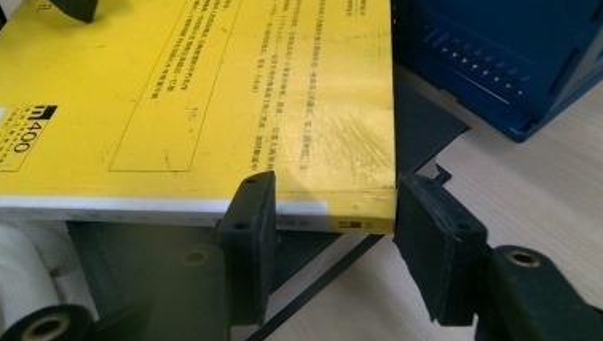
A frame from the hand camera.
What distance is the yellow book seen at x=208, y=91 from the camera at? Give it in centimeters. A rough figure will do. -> 14cm.
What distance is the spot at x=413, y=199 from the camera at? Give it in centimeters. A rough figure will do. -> 8cm.
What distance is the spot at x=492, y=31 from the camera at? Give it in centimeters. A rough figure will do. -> 15cm.
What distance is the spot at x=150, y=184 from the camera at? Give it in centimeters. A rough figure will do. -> 11cm.
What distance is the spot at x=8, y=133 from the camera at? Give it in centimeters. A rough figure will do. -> 15cm.
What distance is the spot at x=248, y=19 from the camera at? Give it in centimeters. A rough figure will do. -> 17cm.
